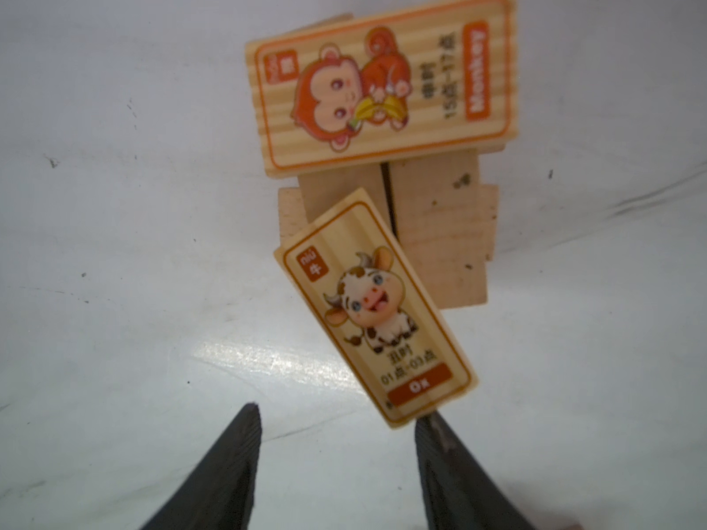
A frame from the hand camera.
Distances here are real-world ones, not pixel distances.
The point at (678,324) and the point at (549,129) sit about 0.099 m from each other.
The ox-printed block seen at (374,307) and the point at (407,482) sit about 0.133 m from each other.
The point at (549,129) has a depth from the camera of 0.120 m.
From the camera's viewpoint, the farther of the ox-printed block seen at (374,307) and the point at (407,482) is the point at (407,482).
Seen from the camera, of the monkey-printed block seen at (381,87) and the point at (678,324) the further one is the point at (678,324).
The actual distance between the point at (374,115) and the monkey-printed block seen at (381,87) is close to 0.006 m.
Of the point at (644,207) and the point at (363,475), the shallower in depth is the point at (644,207).
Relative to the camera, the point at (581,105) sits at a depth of 0.118 m.
